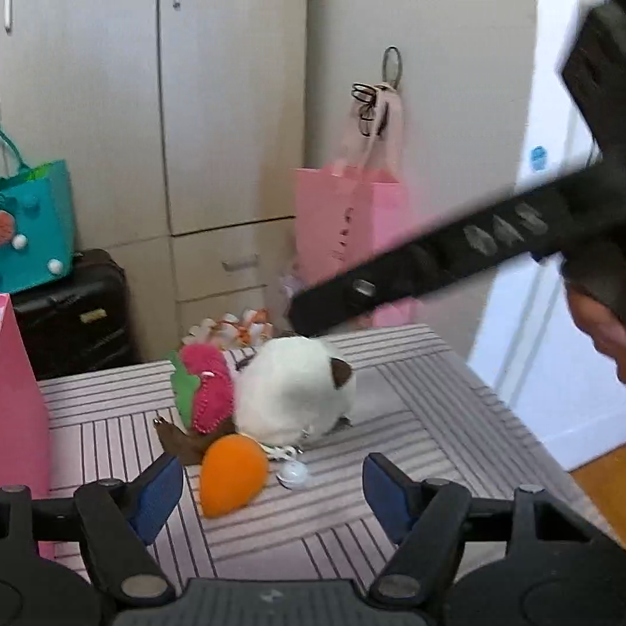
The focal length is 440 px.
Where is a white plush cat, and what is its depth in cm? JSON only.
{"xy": [293, 392], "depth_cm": 26.7}
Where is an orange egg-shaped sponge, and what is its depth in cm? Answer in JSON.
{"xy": [235, 466], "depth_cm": 25.1}
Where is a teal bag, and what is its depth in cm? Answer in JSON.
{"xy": [2, 234], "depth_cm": 63.3}
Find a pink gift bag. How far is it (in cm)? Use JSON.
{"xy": [351, 206], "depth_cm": 76.5}
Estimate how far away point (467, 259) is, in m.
0.11
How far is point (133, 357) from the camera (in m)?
0.90
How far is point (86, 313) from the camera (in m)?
0.79
